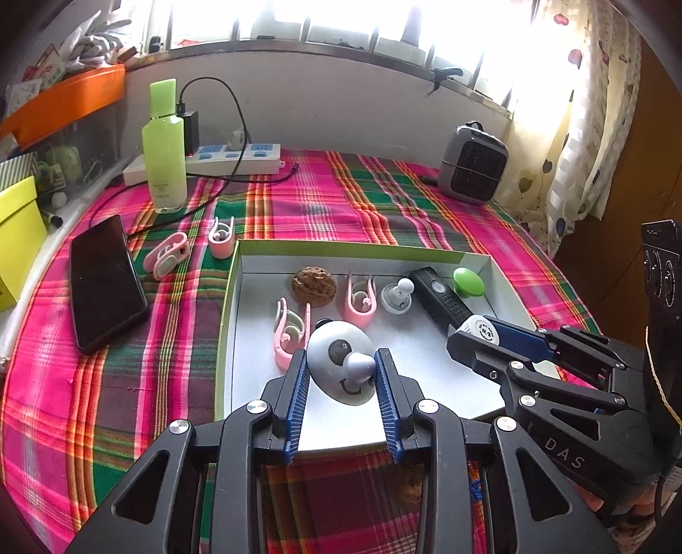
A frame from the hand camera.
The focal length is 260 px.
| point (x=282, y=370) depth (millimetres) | 158 |
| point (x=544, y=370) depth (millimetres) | 162 |
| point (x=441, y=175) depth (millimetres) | 390 |
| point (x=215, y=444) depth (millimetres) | 64 |
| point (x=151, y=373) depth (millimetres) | 135 |
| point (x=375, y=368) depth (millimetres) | 111 |
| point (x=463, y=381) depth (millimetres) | 176 |
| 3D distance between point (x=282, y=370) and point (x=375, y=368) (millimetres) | 72 |
